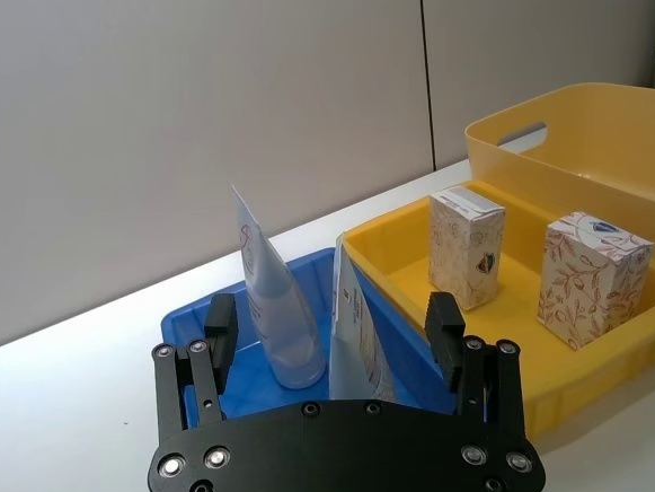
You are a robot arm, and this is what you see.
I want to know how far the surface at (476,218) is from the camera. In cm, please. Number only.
36.7
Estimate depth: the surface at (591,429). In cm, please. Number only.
30.8
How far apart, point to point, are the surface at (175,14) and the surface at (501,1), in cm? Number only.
42.1
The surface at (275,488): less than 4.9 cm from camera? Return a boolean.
False
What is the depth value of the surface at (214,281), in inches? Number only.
20.7
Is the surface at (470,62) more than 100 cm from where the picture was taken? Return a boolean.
False
